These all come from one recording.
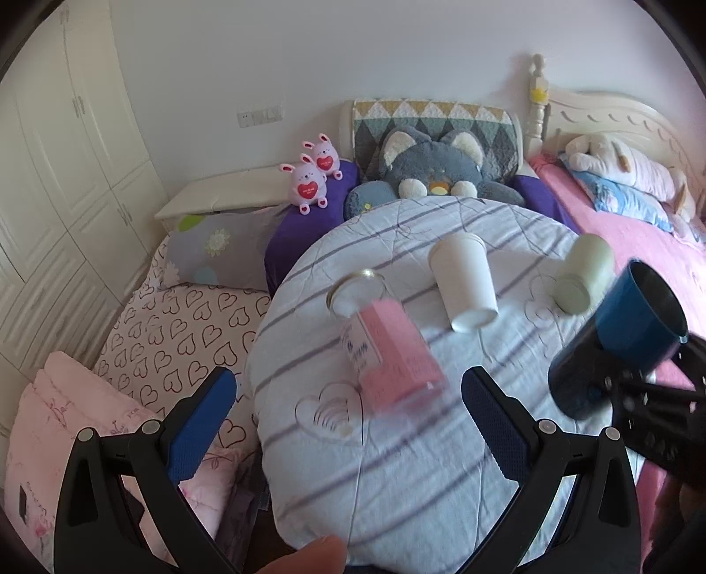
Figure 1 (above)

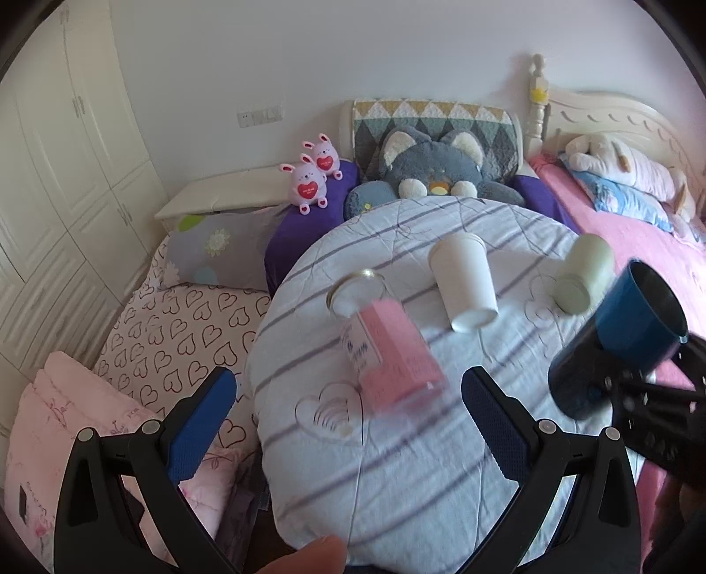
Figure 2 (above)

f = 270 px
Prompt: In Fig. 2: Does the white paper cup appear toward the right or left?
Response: right

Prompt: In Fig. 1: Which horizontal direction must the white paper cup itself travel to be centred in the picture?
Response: left

